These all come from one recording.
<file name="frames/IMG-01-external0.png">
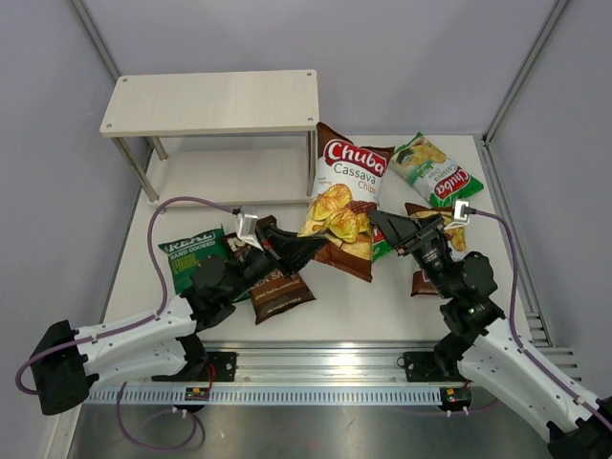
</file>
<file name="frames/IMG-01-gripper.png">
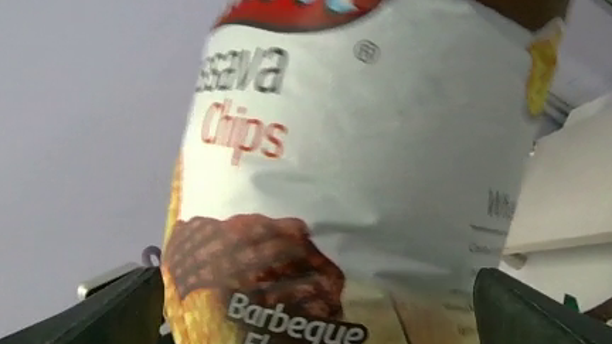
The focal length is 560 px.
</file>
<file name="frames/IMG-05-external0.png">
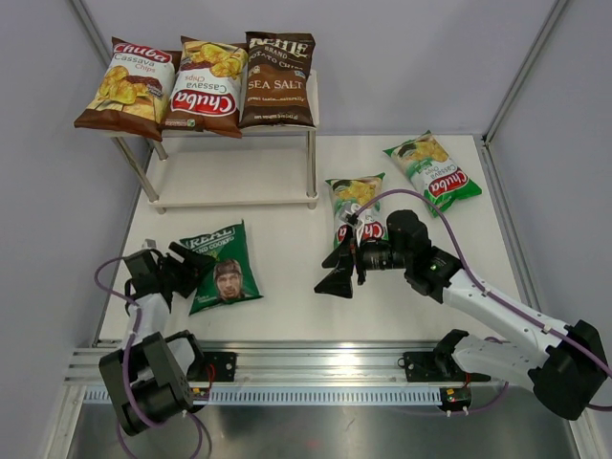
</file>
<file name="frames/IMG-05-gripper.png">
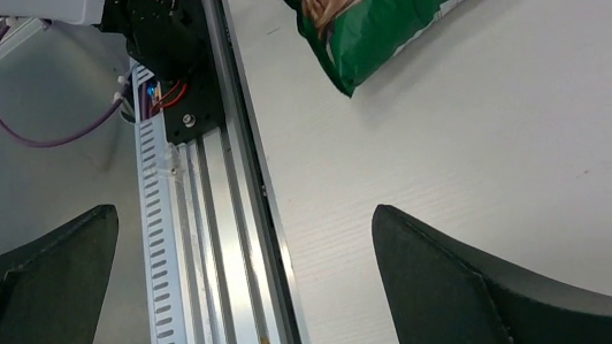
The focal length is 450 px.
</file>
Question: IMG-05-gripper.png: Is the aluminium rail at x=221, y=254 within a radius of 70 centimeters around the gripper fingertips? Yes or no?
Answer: yes

